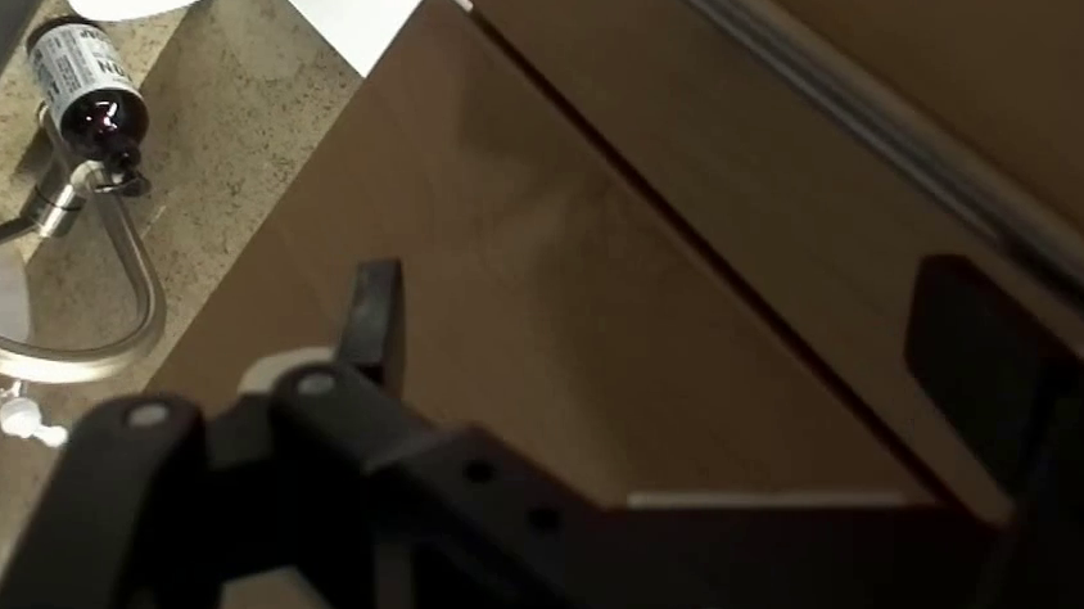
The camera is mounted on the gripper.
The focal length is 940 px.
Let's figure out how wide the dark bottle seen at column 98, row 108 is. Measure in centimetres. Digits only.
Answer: 7.1
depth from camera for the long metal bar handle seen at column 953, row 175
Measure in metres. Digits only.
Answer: 0.178
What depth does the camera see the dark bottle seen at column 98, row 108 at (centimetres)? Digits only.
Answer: 79.0
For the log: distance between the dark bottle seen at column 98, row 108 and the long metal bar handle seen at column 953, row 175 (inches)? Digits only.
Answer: 29.3
